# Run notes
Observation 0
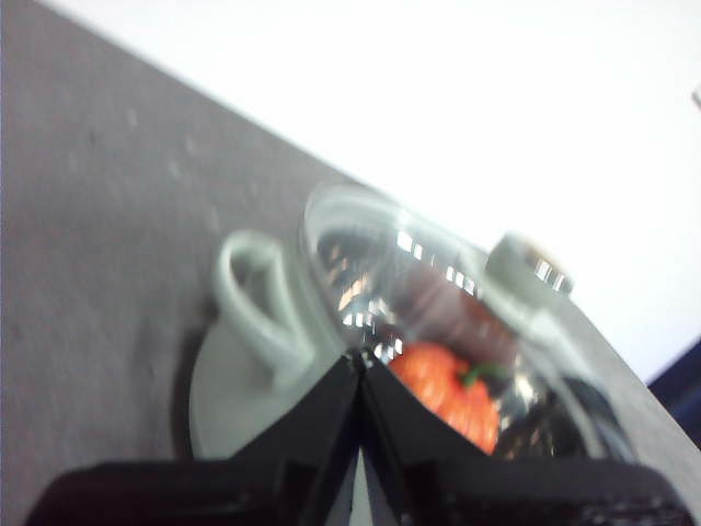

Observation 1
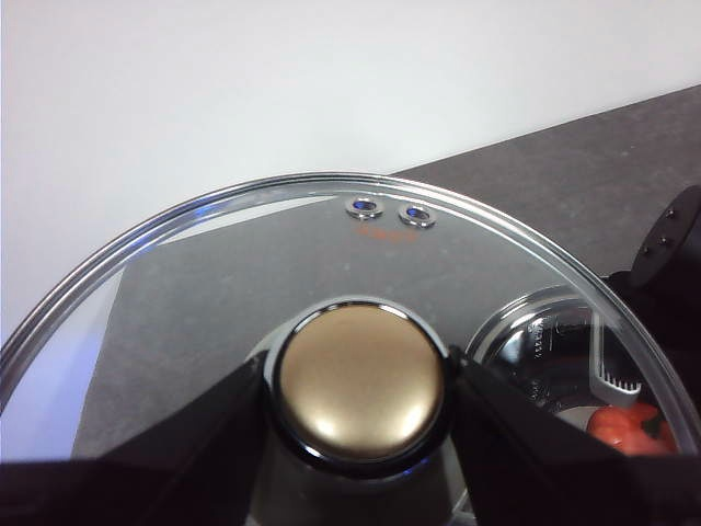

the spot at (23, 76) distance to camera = 64.9 cm
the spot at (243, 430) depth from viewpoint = 10.3 cm
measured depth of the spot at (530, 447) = 8.2 cm
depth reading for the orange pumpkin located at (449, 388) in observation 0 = 29.6 cm
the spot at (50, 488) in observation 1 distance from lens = 5.4 cm
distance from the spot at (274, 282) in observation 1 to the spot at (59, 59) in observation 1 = 40.4 cm
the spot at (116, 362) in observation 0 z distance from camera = 29.9 cm
